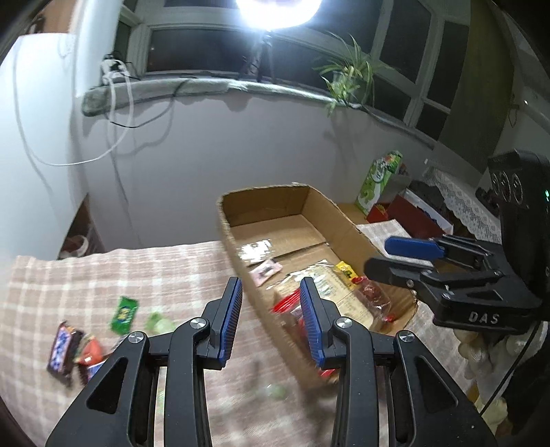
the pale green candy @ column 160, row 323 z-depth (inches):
7.4
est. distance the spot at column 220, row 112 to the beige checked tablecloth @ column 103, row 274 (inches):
19.3
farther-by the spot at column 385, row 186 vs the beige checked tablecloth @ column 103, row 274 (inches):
22.5
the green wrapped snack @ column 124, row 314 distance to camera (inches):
7.0
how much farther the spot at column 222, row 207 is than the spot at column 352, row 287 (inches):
2.0
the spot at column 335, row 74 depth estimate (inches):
22.7
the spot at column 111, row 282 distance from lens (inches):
8.0
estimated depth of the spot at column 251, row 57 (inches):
18.9
